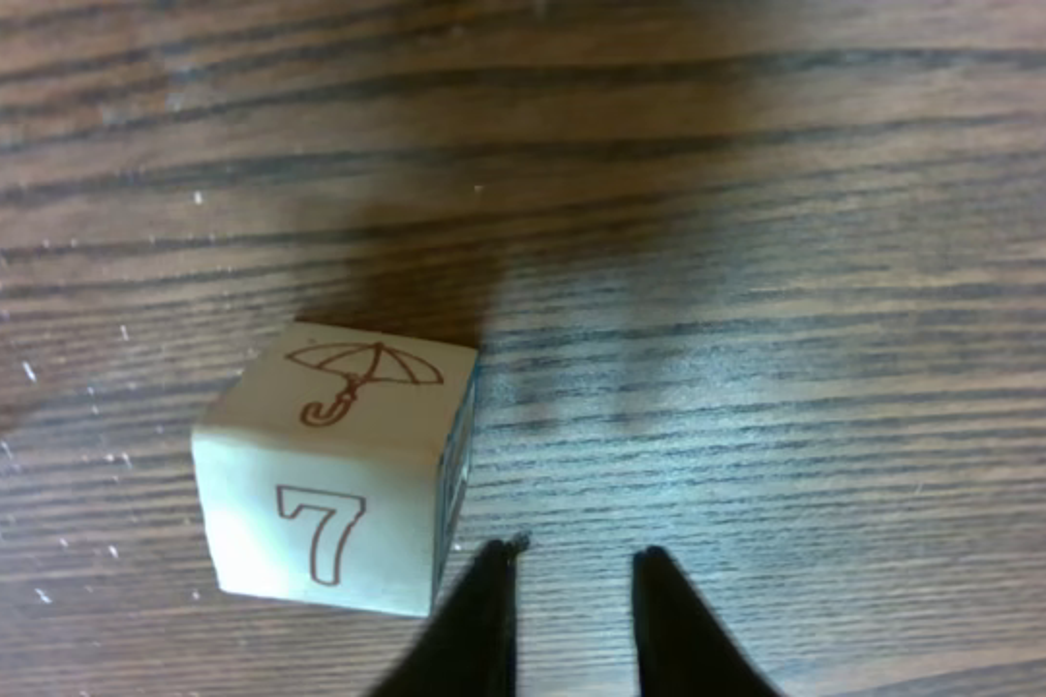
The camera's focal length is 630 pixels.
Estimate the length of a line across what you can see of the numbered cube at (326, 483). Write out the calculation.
Real span ≈ 4.0 cm
Edges: (312, 600), (345, 330)
Span in pixels = sqrt((345 - 312)^2 + (600 - 330)^2) = 272 px
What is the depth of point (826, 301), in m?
0.099
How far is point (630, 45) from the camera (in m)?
0.081
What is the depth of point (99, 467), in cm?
11.7
